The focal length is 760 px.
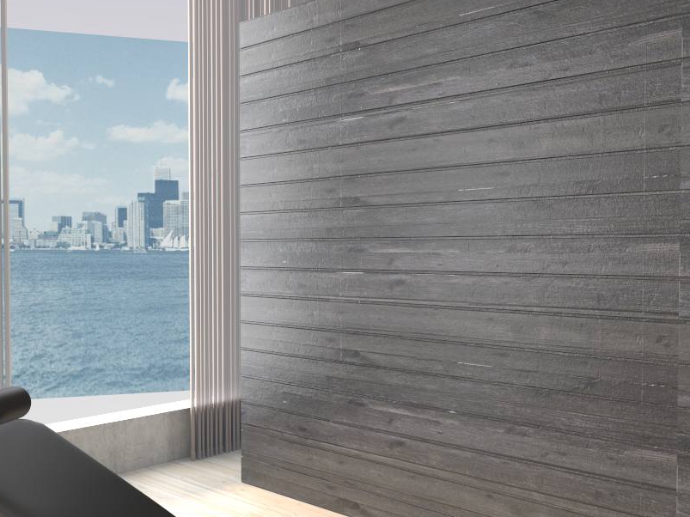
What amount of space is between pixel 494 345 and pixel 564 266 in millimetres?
382

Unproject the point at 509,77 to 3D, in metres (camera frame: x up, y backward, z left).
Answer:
(0.61, -2.58, -0.55)

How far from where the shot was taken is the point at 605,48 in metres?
2.35

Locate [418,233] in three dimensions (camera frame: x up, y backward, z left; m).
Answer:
(0.09, -2.85, -0.28)

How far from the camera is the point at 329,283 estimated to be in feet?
10.4

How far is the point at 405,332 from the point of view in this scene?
290 centimetres

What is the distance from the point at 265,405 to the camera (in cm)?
344

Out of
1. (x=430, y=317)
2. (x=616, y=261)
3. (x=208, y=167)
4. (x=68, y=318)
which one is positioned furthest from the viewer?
(x=68, y=318)

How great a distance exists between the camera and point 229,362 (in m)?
4.10

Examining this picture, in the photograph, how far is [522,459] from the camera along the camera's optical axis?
101 inches

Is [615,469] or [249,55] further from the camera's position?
[249,55]

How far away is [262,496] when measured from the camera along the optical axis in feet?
11.0

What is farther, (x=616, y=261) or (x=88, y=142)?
(x=88, y=142)

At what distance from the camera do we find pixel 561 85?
245 cm

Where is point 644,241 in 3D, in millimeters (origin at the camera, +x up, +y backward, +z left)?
(50, -2273, -895)

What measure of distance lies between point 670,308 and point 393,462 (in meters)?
1.23

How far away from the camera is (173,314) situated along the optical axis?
32077 millimetres

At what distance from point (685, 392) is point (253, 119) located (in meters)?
2.16

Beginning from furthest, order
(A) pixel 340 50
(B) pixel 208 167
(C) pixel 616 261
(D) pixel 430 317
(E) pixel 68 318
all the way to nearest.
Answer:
1. (E) pixel 68 318
2. (B) pixel 208 167
3. (A) pixel 340 50
4. (D) pixel 430 317
5. (C) pixel 616 261

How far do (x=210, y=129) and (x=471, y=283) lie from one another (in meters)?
1.89

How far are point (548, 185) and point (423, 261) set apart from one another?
57 centimetres

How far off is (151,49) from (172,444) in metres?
30.2

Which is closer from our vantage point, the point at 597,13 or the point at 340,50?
the point at 597,13
